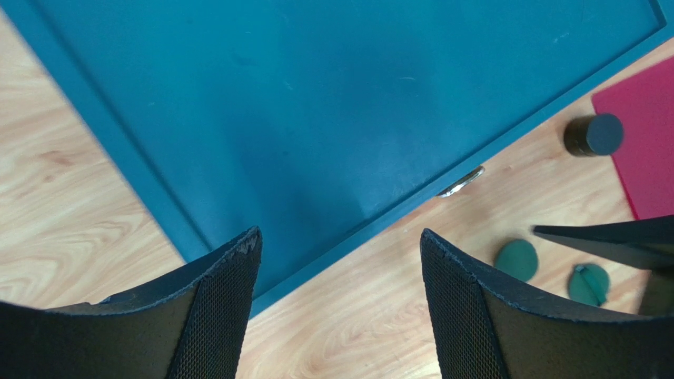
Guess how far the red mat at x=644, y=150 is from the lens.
0.392 m

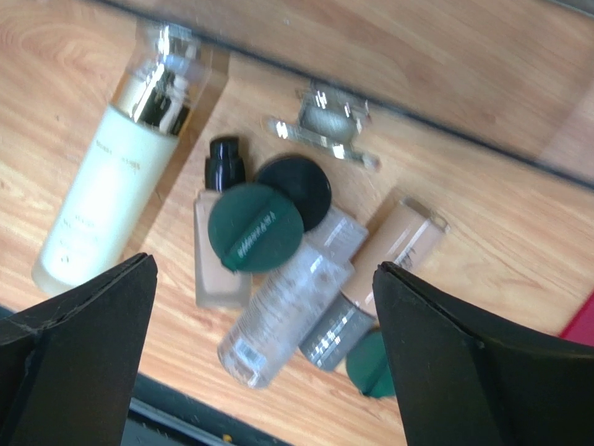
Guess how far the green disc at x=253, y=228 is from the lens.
0.211 m

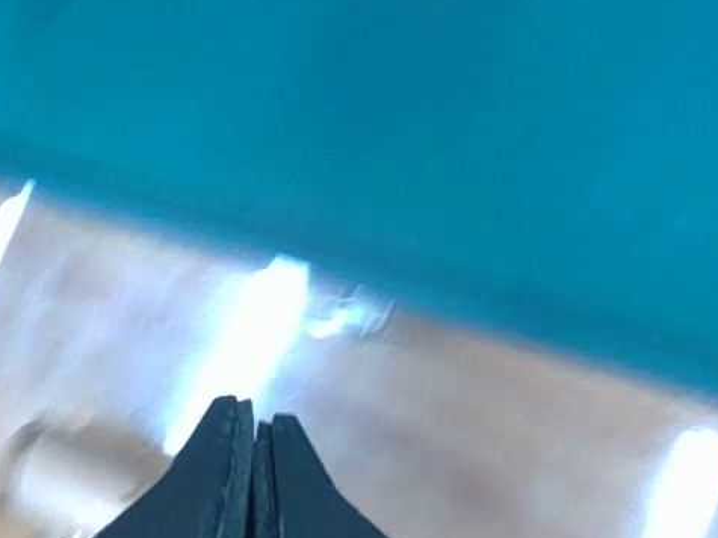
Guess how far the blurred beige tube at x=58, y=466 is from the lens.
0.336 m

